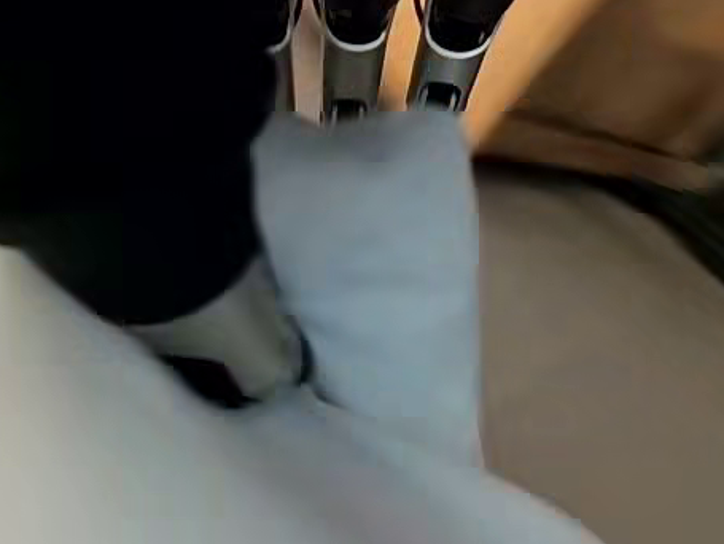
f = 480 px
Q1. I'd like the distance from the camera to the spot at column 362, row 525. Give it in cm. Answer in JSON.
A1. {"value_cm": 8.8}

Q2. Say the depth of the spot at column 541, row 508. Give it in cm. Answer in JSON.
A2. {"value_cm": 10.9}

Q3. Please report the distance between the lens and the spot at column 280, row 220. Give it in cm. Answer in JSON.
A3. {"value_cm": 9.0}

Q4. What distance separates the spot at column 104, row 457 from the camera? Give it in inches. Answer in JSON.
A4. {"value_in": 2.9}

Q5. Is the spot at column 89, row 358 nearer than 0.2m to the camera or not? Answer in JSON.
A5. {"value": true}

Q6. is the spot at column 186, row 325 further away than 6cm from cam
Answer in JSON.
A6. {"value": true}

